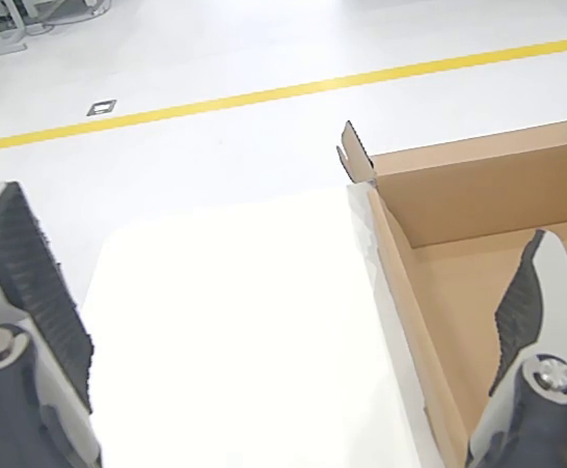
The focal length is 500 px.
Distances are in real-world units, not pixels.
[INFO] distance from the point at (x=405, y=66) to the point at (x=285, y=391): 200 centimeters
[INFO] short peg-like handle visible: no
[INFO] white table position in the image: (x=210, y=329)
